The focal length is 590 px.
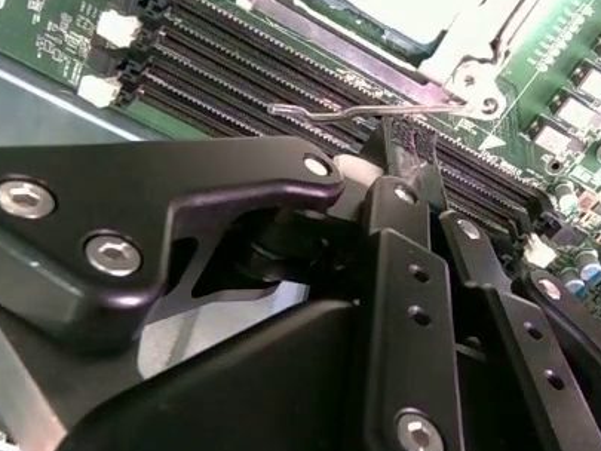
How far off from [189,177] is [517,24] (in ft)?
0.377

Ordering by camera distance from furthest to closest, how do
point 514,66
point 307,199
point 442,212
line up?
point 514,66 > point 442,212 > point 307,199

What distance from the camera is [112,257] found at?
3.01 inches

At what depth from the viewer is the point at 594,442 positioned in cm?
7.8

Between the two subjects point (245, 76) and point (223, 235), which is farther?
point (245, 76)

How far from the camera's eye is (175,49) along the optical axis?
182mm

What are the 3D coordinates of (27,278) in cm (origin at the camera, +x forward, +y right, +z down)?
(7.2, -3.2, 0.6)

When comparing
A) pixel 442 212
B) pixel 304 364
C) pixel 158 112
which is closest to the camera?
pixel 304 364

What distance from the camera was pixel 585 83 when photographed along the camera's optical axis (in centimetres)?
16.7

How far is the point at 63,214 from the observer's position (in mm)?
79

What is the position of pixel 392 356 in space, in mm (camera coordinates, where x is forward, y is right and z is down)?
(76, 12, 17)

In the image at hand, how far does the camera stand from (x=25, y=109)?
0.183 meters

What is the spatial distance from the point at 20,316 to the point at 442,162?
14.5cm

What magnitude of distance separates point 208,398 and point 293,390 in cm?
1.1

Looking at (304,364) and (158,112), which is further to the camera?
(158,112)

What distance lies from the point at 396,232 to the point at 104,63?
10.8cm

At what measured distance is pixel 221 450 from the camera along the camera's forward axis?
0.208 ft

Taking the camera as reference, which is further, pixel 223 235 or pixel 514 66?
pixel 514 66

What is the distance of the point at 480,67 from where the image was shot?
171 mm

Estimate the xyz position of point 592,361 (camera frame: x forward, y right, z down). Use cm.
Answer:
(10.6, 5.5, 2.6)

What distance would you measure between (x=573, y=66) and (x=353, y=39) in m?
0.067

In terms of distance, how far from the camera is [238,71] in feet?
0.604
